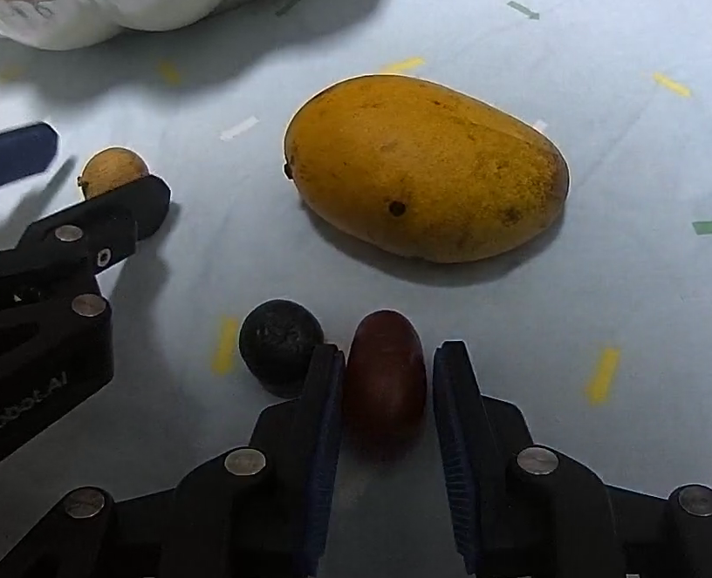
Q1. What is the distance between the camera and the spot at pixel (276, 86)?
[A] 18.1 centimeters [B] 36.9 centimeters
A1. [A]

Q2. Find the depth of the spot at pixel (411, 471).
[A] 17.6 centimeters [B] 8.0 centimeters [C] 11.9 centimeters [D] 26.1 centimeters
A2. [C]

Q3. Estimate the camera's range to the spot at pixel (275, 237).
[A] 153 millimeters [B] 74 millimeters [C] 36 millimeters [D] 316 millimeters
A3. [A]

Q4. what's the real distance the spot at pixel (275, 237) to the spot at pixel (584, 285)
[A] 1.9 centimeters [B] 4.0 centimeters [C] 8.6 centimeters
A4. [C]

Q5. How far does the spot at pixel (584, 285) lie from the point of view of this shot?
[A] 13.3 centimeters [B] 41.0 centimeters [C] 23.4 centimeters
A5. [A]

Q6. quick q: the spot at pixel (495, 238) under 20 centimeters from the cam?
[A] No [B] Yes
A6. [B]

